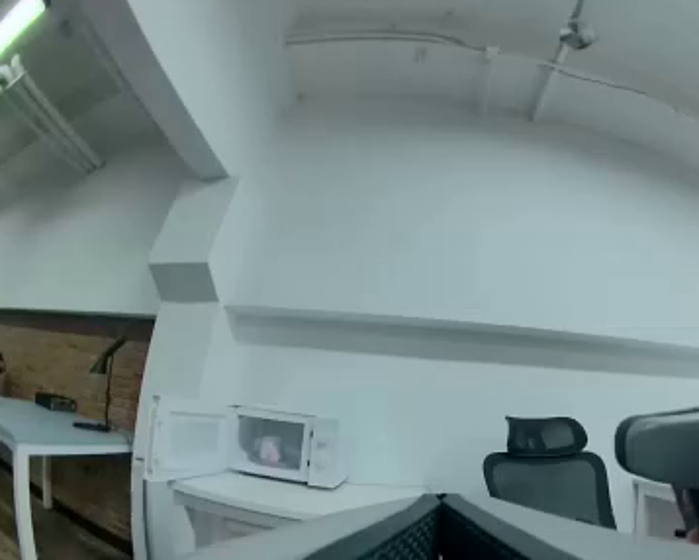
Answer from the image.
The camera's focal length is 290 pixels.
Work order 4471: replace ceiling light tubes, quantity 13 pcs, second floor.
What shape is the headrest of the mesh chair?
A wide rounded rectangle
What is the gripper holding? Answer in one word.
Nothing
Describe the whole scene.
This is a room with white walls, a white ceiling and some exposed brick on the left. A white microwave with its door open sits on a white surface, with dark office chairs to its right. On the left, a dark desk lamp stands on a table.
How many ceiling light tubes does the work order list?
The work order lists 13 pcs.
how far the spot at x=333, y=484 from the spot at x=468, y=308
Measure in metres.
0.94 m
